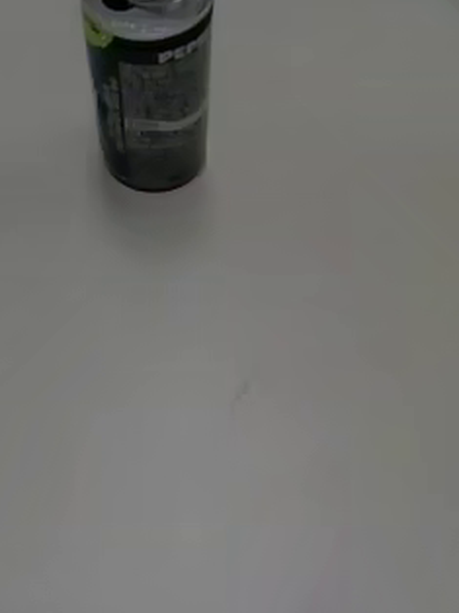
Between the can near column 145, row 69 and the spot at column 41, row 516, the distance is 17.3 cm.
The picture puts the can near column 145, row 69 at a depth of 28.9 cm.
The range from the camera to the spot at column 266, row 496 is 30.0 cm.
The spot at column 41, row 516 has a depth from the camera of 28.5 cm.
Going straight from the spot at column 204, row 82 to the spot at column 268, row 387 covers 12.9 cm.
